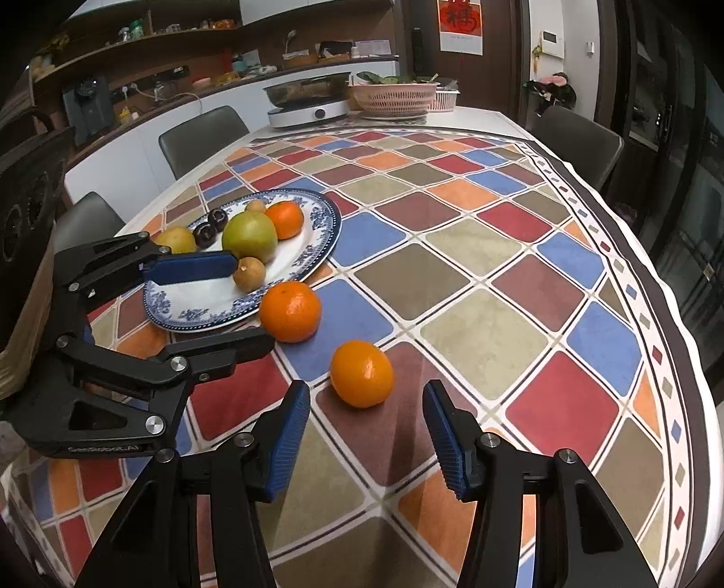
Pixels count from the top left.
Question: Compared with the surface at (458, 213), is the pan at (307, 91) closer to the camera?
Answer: No

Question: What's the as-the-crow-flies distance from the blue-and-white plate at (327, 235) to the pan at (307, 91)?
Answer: approx 24.0 inches

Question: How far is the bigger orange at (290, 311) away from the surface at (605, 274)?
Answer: Around 11.1 inches, point to point.

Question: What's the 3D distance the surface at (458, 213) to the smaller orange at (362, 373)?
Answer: Just about 8.3 inches.

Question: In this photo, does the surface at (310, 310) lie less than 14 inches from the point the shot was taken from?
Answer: Yes

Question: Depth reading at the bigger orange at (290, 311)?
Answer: Close to 6.3 inches.

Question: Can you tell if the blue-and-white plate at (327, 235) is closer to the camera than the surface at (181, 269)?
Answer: No

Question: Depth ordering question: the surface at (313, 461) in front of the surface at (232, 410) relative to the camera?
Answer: Yes

